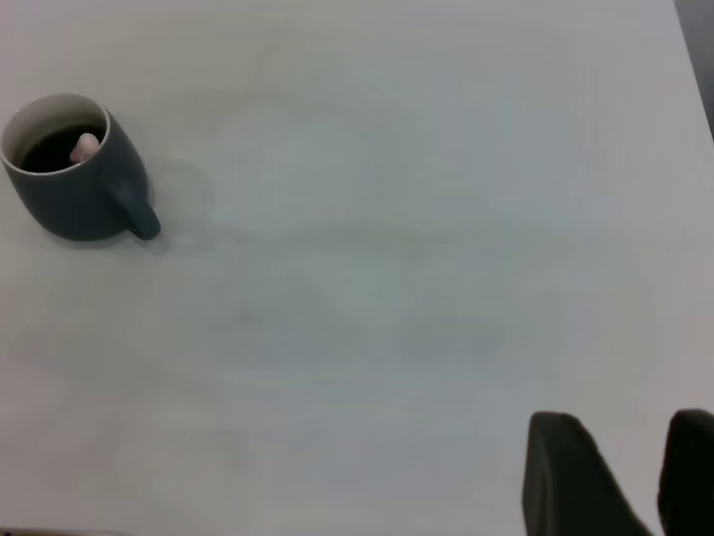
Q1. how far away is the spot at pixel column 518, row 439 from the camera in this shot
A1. Looks like 479 mm.

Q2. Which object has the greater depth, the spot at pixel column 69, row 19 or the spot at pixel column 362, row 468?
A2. The spot at pixel column 69, row 19, I'd say.

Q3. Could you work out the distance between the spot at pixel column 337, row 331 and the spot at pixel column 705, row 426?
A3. About 408 mm.

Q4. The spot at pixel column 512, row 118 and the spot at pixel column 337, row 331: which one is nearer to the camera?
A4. The spot at pixel column 337, row 331 is the nearer one.

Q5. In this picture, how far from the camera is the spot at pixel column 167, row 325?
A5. 515 mm.

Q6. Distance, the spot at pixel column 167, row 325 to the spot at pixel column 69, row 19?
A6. 358 mm

